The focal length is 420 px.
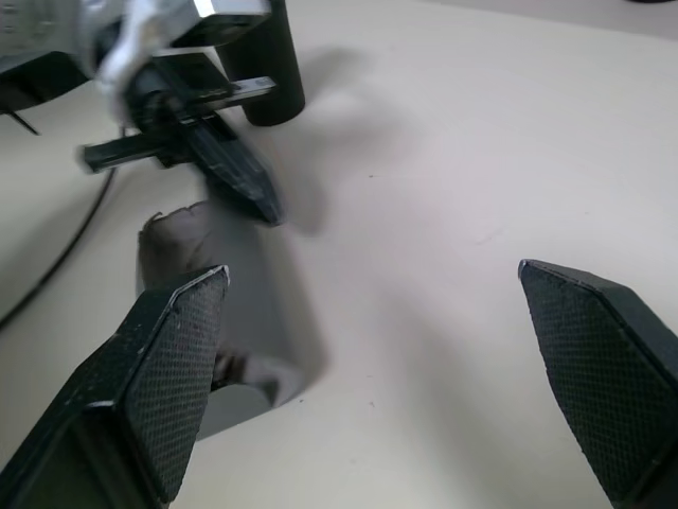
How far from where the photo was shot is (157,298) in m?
0.075

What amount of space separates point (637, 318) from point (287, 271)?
0.678 ft

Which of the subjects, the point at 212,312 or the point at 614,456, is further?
the point at 212,312

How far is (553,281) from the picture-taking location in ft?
0.284

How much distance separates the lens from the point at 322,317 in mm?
233

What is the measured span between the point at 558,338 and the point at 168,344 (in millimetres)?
74

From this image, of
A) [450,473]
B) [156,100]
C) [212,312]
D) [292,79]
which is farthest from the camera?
[292,79]

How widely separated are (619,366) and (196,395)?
73 mm

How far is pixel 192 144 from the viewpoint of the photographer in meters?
0.234

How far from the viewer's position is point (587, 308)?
2.93 inches

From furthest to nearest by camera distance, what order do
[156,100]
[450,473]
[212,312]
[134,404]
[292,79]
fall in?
[292,79]
[156,100]
[450,473]
[212,312]
[134,404]

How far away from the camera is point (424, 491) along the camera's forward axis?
163mm

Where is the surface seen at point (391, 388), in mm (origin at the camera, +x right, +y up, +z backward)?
(28, -64, -198)

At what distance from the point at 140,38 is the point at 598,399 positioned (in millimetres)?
251

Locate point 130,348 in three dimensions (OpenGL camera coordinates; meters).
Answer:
(-0.031, -0.015, -0.064)

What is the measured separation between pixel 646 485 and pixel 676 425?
1.2cm

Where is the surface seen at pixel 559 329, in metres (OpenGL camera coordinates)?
(0.046, -0.015, -0.084)

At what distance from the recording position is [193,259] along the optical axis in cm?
19.7

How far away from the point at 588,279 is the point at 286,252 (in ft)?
0.676

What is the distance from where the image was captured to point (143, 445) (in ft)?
0.198

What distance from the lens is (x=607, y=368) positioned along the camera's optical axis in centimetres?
6.9

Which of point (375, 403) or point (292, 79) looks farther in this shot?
point (292, 79)

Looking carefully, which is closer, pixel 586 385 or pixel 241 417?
pixel 586 385
